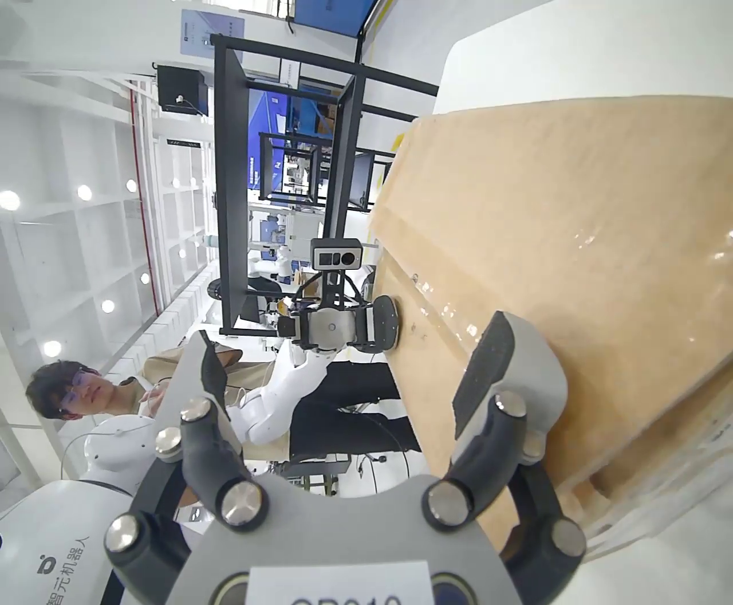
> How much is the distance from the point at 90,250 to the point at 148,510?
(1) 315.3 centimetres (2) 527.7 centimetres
2
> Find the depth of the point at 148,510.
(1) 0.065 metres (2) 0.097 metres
1
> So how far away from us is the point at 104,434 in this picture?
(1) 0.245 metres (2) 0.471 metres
2
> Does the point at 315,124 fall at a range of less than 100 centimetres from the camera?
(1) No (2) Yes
1
